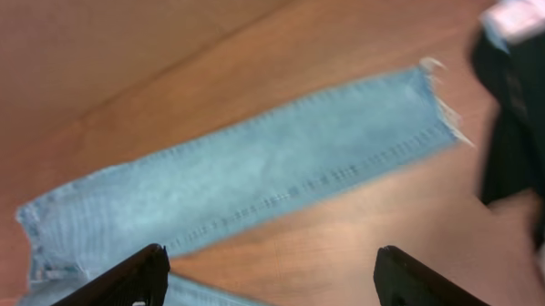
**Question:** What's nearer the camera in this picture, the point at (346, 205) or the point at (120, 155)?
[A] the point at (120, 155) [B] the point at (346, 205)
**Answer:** [B]

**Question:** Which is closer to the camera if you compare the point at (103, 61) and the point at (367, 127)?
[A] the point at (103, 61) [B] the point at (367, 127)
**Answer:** [B]

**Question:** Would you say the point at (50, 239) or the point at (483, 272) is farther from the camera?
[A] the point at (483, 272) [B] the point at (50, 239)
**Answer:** [B]

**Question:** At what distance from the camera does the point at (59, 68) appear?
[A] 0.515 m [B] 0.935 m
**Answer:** [A]

